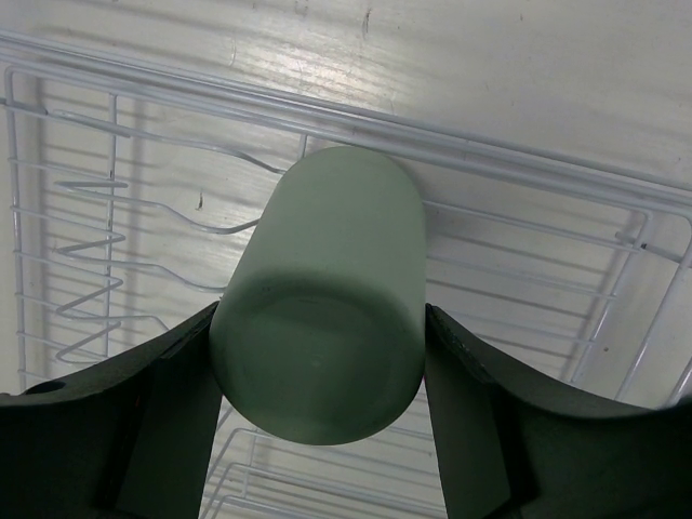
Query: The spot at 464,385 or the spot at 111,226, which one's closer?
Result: The spot at 464,385 is closest.
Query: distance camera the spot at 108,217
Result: Close to 10.9 inches.
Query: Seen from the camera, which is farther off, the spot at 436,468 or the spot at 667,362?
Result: The spot at 436,468 is further.
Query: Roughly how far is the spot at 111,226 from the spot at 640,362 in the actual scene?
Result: Somewhere around 14.1 inches.
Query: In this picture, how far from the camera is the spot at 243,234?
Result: The depth is 10.7 inches.
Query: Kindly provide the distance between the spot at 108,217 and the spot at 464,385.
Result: I get 10.4 inches.
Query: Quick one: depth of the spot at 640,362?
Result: Depth: 10.8 inches.
